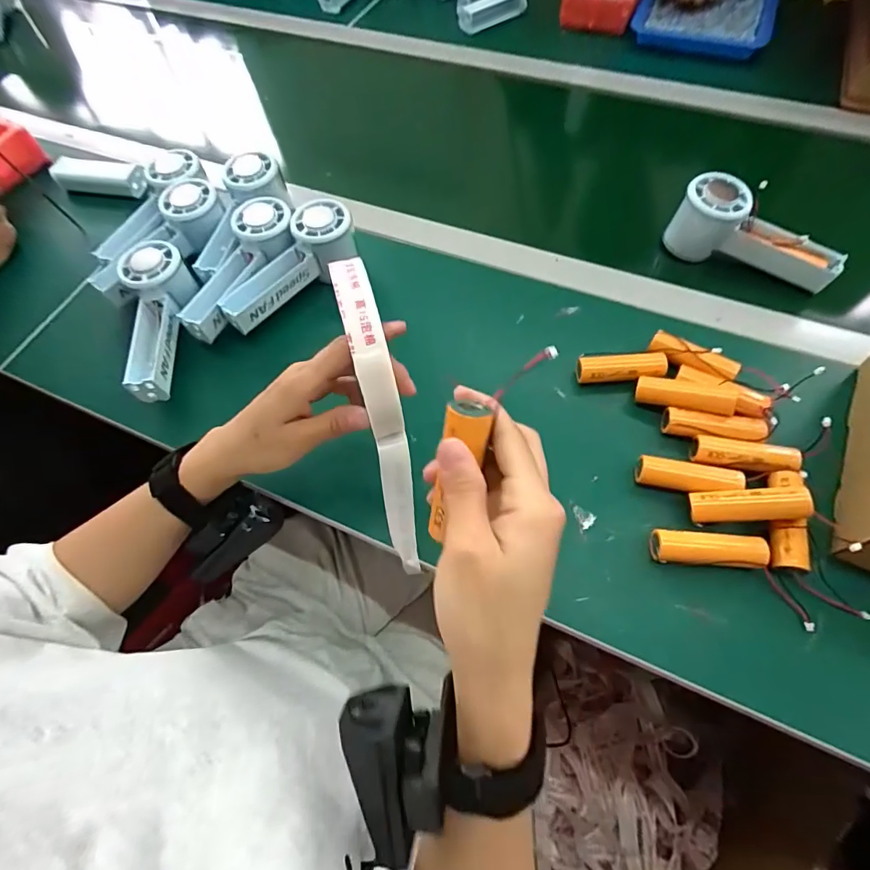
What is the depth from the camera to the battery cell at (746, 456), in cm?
35.6
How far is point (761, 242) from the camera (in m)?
0.418
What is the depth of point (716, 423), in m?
0.357
